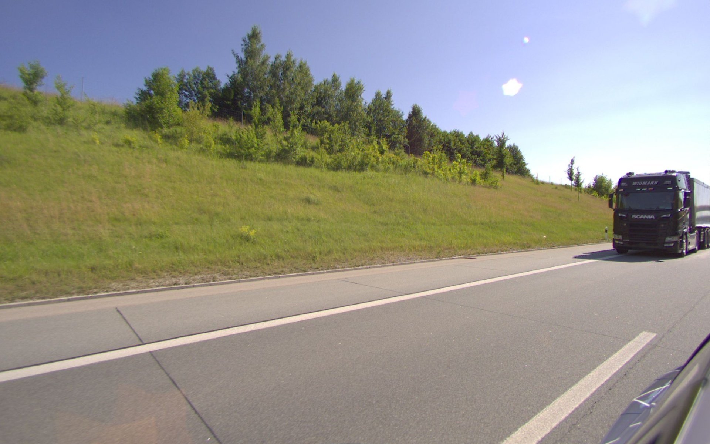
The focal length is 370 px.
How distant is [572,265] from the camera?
12.2 m

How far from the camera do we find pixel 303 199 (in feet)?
57.5

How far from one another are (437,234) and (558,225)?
15174mm

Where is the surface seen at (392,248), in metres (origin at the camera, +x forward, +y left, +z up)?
(15.13, -1.73, -1.20)

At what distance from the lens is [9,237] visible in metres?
8.85

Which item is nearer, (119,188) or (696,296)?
(696,296)

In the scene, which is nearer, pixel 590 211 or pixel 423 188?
pixel 423 188

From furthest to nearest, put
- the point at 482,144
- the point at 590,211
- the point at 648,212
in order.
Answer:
the point at 482,144
the point at 590,211
the point at 648,212

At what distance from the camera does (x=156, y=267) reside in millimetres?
9229

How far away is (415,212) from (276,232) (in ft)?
32.4

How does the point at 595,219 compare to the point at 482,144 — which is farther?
the point at 482,144

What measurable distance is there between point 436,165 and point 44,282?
31336mm

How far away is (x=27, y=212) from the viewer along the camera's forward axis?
10.2 meters

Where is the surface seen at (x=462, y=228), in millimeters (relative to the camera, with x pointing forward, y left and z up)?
(20905, -6388, -574)

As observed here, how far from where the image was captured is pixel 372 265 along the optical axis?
12.3 meters

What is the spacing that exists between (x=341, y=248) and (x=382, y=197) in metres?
9.02

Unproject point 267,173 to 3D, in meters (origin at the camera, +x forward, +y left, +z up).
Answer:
(19.74, 4.46, 2.27)

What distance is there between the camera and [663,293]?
24.9ft

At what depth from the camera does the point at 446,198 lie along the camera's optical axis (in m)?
24.7

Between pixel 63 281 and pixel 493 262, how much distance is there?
12379 millimetres

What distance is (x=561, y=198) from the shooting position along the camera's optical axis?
153ft

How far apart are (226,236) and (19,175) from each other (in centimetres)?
693

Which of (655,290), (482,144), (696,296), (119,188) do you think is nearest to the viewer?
(696,296)
